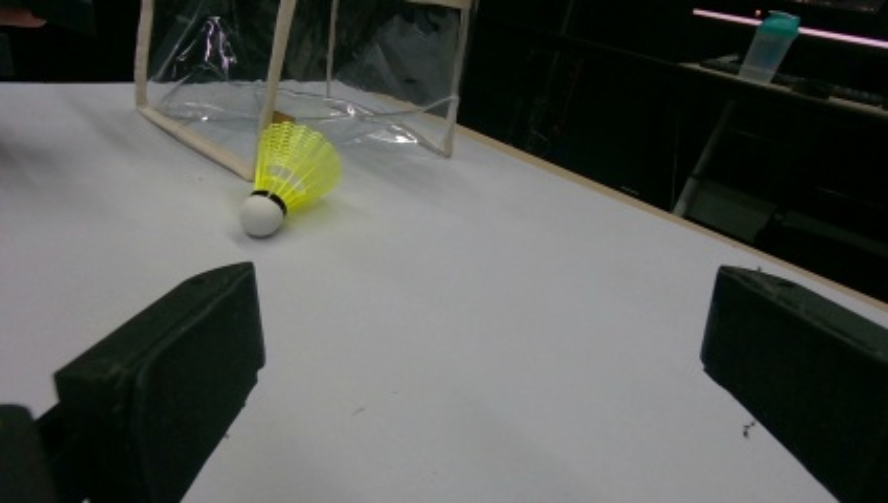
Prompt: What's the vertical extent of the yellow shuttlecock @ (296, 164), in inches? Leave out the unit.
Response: 2.2

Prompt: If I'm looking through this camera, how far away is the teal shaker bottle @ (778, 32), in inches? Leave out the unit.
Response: 39.5

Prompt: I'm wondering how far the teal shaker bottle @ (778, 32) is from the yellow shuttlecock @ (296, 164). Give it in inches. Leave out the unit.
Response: 46.2

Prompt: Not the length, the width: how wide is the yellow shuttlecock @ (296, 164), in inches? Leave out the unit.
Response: 1.9

